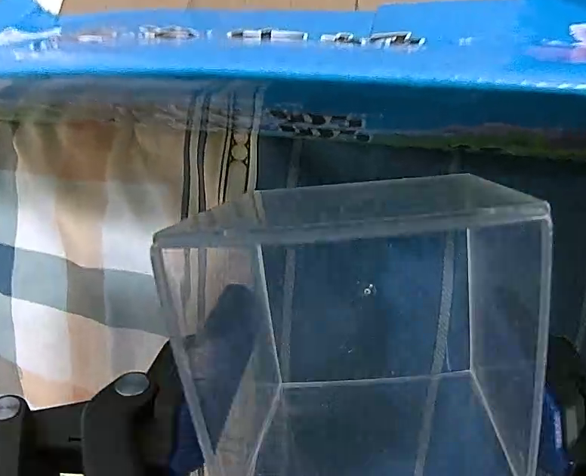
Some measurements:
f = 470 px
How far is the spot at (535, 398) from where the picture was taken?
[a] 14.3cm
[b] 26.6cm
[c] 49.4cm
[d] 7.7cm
d
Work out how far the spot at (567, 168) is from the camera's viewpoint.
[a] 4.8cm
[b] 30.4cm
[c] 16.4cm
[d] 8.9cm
c
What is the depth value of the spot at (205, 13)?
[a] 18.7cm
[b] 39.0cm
a
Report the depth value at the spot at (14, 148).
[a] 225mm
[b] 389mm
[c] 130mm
a
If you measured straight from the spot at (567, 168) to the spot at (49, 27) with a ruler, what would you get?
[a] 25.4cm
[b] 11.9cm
a
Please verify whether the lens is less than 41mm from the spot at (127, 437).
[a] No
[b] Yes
a
